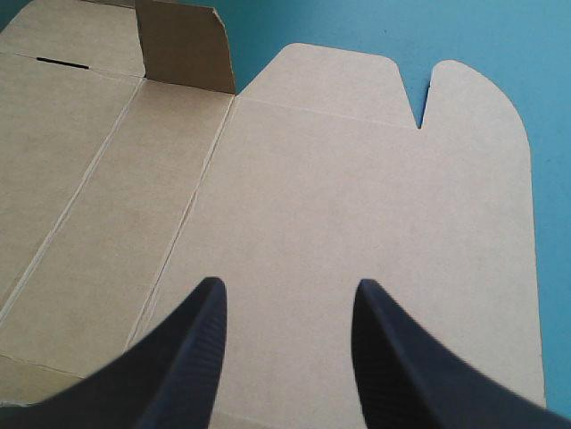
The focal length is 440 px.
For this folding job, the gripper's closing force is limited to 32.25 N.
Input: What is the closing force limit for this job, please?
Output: The closing force limit is 32.25 N.
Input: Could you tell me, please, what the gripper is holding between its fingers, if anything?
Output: The gripper's fingers are apart, and nothing is held between them.
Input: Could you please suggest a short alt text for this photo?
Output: An opened-out sheet of brown cardboard with creases and flaps lies on a teal-blue surface.
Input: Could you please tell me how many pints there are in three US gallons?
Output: There are 24 US pints in three US gallons.
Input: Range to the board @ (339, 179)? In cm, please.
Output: Its depth is about 39.1 cm.
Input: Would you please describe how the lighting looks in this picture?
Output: The lighting is soft and fairly even, without any harsh glare.
